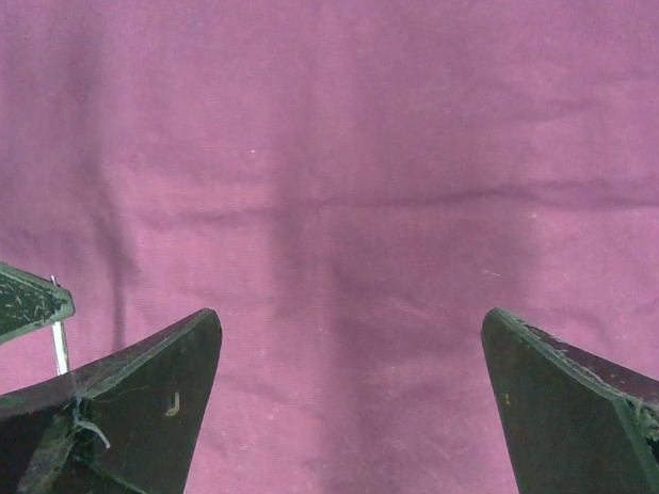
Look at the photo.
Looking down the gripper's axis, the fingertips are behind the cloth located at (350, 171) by 0.139 meters.
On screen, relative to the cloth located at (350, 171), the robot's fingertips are lower.
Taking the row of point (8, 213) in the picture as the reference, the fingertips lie below it.
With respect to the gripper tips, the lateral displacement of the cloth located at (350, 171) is 0.001 meters left.
